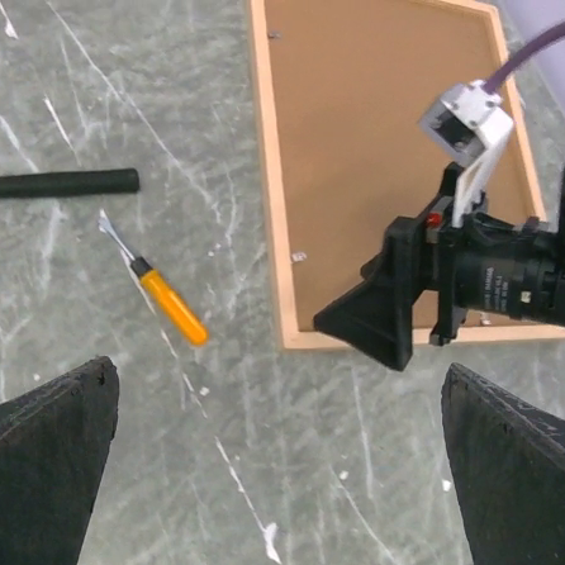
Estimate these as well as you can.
Operator: Please estimate the fingertips' distance from the screwdriver seen at (174,307).
Robot: 31.4 cm
